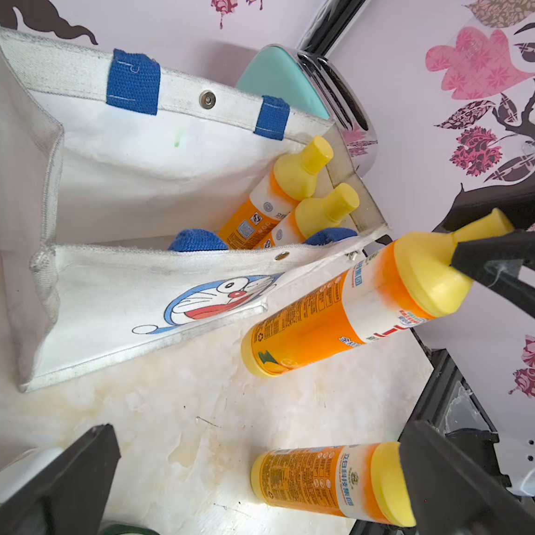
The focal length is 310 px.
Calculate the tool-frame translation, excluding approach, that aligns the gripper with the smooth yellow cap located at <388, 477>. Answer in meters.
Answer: right: 0.102 meters, down: 0.156 meters
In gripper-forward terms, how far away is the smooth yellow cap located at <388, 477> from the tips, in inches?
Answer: 3.3 inches
